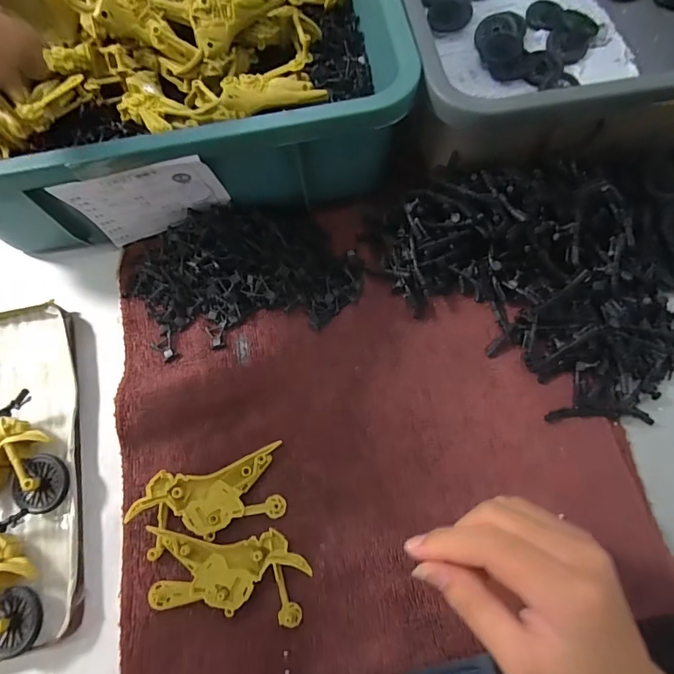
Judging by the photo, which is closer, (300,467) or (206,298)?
(300,467)

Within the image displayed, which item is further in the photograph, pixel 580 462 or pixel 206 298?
pixel 206 298

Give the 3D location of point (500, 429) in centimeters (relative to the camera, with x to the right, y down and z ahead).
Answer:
(11.7, 6.7, 29.3)

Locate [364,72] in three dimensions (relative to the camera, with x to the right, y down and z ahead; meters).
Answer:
(0.024, -0.223, 0.371)

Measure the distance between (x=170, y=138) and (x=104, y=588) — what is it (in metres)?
0.294

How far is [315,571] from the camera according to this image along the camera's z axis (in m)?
0.265

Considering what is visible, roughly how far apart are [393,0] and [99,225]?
270 mm

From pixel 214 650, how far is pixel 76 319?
262 millimetres

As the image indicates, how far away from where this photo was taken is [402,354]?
315 millimetres

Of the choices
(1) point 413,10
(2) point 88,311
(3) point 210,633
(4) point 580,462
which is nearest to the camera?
(3) point 210,633

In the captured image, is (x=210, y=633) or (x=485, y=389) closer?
(x=210, y=633)

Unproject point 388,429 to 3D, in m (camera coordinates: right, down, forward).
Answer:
(0.037, 0.067, 0.295)

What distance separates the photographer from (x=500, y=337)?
0.312 m

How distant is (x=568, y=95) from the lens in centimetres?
27.2

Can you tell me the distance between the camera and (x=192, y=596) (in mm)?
256

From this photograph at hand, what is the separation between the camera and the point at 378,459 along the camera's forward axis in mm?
288

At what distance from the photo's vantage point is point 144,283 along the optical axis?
0.339m

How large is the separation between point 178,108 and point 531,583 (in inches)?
15.77

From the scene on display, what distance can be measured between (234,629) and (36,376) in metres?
0.231

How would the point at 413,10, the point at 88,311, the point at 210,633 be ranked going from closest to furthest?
the point at 210,633 < the point at 413,10 < the point at 88,311

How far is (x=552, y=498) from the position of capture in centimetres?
27.3

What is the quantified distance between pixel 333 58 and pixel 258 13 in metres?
0.068

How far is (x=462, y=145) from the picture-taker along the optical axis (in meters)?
0.314
